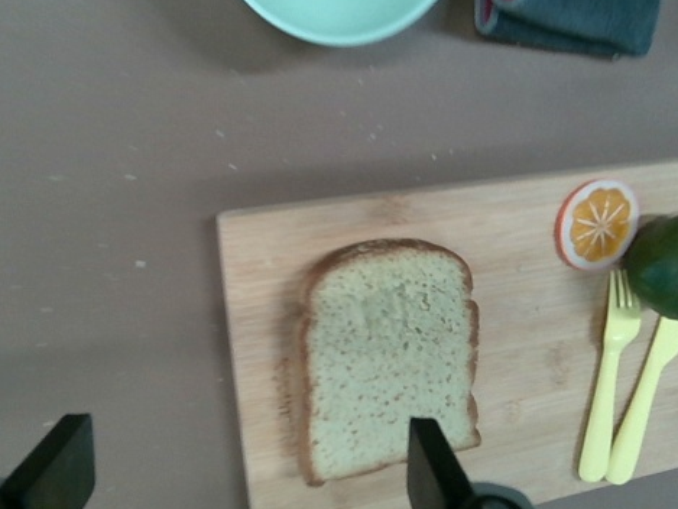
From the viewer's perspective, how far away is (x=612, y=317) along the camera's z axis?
37.9 cm

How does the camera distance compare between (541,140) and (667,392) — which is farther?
(667,392)

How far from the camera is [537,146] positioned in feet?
1.158

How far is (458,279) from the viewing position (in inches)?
13.20

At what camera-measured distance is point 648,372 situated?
1.345ft

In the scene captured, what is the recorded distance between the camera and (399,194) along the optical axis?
324 mm

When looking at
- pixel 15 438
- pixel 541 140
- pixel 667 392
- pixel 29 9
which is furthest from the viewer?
pixel 667 392

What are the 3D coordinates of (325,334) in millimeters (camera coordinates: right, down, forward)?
(-8, 45, 319)

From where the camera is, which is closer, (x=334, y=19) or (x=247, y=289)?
(x=334, y=19)

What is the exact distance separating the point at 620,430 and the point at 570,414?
4.5 centimetres

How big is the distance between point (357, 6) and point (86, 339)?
0.751 ft

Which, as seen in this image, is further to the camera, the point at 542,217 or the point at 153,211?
the point at 542,217

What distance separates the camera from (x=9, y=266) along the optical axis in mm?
281

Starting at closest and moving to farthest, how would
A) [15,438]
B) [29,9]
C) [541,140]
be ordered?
[29,9]
[15,438]
[541,140]

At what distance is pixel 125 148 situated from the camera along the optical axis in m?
0.282

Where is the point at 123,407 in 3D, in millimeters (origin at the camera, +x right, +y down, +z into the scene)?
(-126, 89, 322)

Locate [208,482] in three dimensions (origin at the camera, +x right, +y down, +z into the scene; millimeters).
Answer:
(-82, 143, 352)

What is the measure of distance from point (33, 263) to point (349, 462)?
215 millimetres

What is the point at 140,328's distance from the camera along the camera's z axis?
0.312m

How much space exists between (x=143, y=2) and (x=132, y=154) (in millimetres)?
76

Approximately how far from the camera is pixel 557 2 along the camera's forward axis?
0.962ft

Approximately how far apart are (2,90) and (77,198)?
0.064m

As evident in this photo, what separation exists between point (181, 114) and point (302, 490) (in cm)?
24.4
